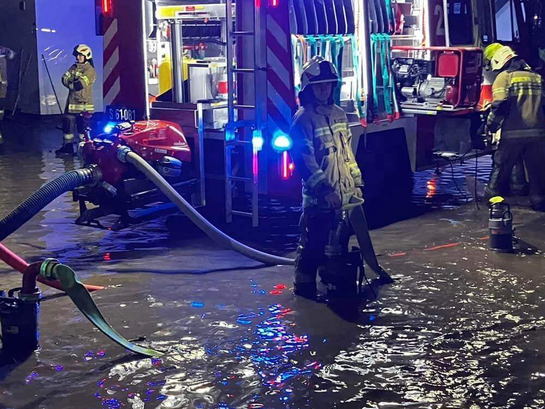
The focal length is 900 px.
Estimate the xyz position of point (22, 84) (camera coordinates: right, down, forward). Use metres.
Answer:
(-5.59, -2.68, 20.11)

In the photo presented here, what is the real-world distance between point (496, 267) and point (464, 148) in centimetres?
456

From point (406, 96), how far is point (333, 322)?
5781 mm

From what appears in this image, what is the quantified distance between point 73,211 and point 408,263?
160 inches

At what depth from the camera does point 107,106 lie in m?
10.2

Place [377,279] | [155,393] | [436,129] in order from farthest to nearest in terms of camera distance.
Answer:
1. [436,129]
2. [377,279]
3. [155,393]

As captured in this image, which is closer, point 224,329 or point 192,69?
point 224,329

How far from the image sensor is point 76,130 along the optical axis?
47.0ft

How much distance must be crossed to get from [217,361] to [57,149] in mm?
10132

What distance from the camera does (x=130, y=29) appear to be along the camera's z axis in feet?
32.4

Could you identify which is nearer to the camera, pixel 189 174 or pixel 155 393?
pixel 155 393

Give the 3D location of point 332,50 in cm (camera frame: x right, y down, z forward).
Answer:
(63, -163, 964)

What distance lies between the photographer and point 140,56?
991 cm

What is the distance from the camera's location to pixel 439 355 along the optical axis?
17.3 feet

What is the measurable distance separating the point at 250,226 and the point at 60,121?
11.3 meters

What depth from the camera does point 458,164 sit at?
12.9 metres

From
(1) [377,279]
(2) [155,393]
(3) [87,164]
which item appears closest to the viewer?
(2) [155,393]

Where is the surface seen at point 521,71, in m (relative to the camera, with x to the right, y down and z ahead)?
(2.63, -1.40, 9.61)

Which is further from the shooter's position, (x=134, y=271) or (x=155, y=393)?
(x=134, y=271)

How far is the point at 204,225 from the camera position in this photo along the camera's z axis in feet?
23.8

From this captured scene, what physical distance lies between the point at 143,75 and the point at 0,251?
4998 mm

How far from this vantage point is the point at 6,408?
14.9ft

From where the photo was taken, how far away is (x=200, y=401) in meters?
4.63
